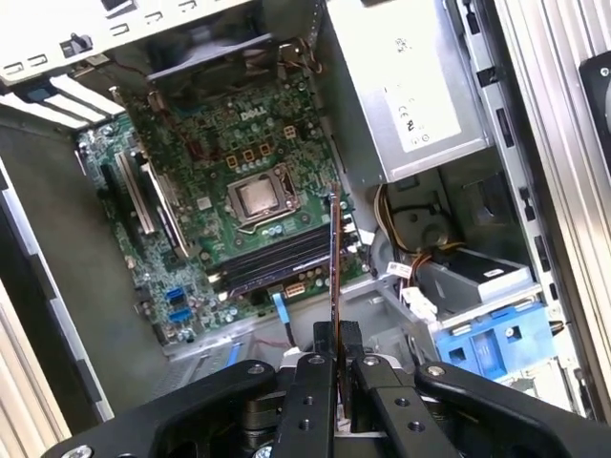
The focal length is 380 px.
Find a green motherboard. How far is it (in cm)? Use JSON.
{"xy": [241, 164], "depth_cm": 39.6}
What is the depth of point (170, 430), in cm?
8.6
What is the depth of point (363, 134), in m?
0.28
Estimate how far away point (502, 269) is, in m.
0.28
